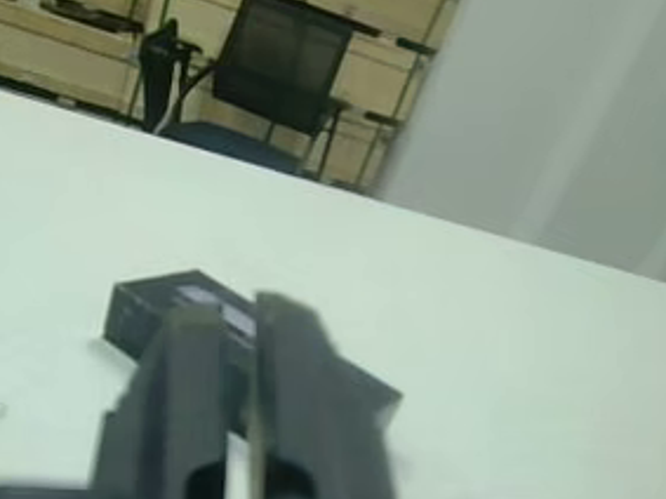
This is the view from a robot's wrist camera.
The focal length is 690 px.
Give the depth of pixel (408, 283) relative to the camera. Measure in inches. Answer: Pixel (408, 283) sits about 19.9 inches away.
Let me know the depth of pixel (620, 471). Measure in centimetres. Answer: Roughly 33.9 centimetres from the viewpoint.
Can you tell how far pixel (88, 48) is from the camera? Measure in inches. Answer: Pixel (88, 48) sits about 101.4 inches away.
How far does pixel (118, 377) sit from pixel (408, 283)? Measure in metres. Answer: Straight line: 0.287 metres.
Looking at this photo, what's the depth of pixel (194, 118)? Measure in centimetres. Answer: 281.6 centimetres or so.
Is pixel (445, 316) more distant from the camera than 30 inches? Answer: no
